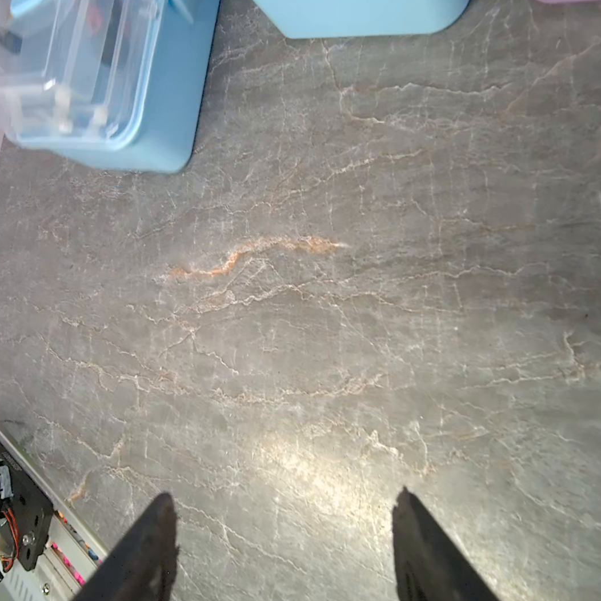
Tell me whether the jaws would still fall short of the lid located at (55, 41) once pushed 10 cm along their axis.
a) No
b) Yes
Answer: b
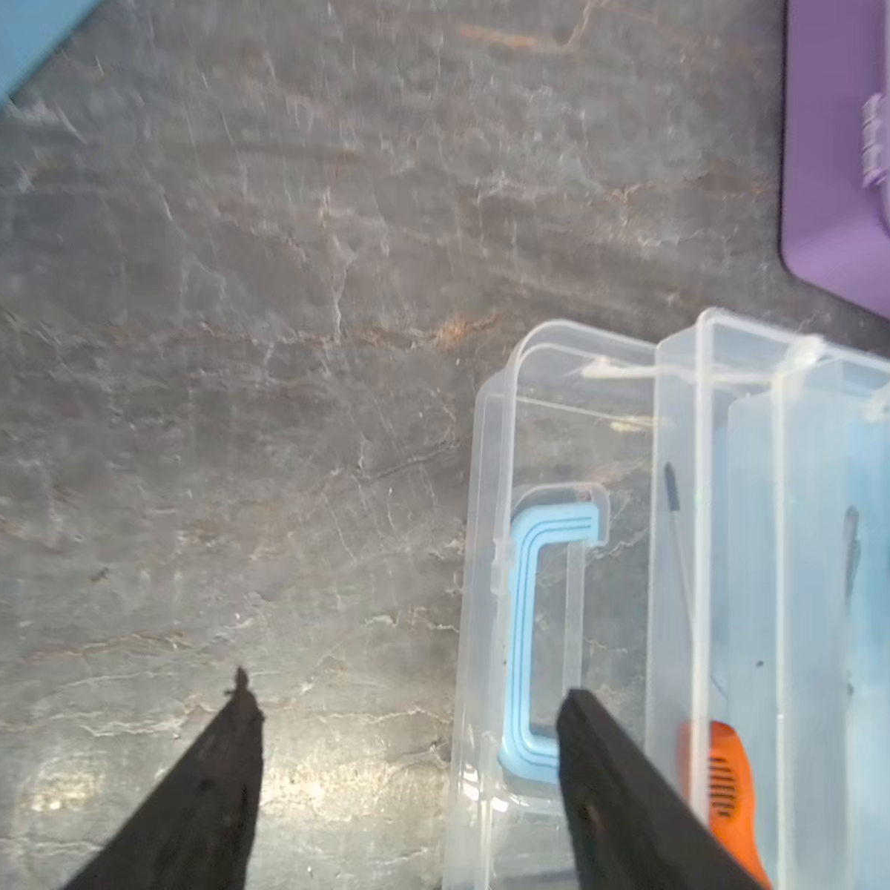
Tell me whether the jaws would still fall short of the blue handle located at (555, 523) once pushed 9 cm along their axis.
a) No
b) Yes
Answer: b
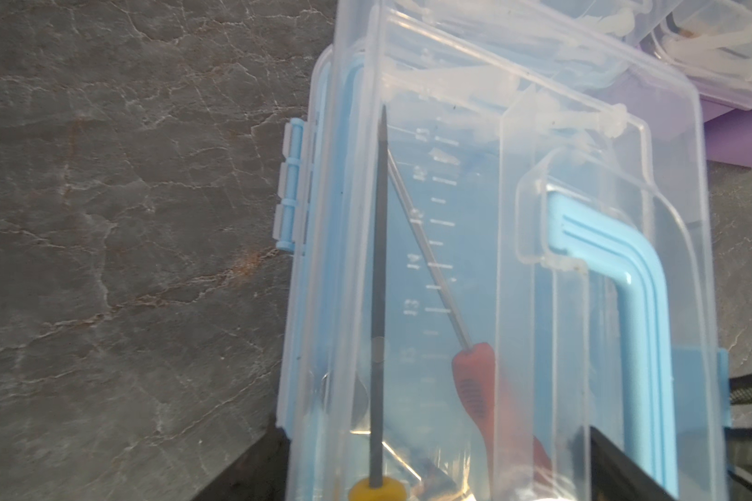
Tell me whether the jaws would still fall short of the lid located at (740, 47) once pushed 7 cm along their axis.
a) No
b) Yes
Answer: b
